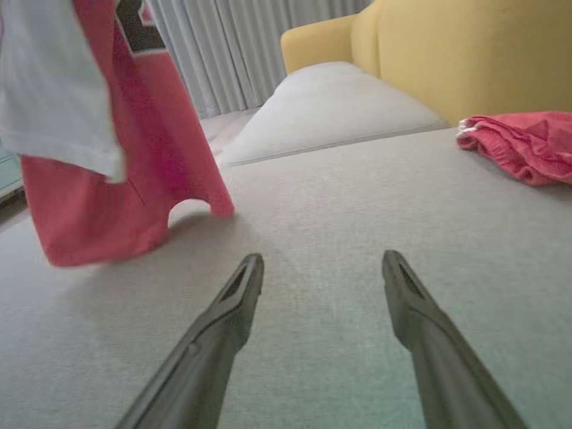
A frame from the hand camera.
depth of point (x=228, y=90)
Report lengths in cm. Leave out the unit.
Answer: 377.3
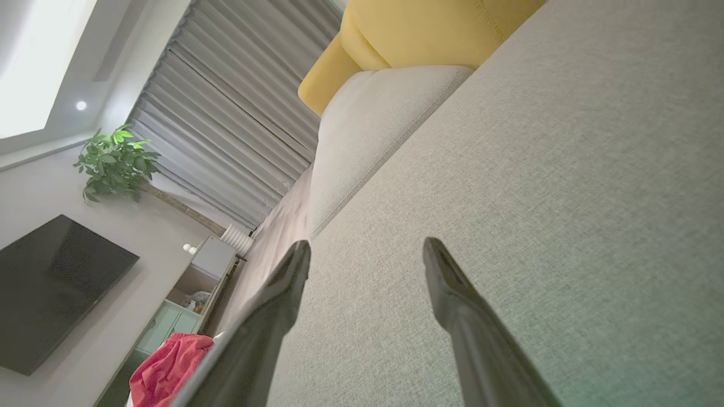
depth of point (x=476, y=79)
Report lengths in cm. Leave out the unit.
Answer: 37.1
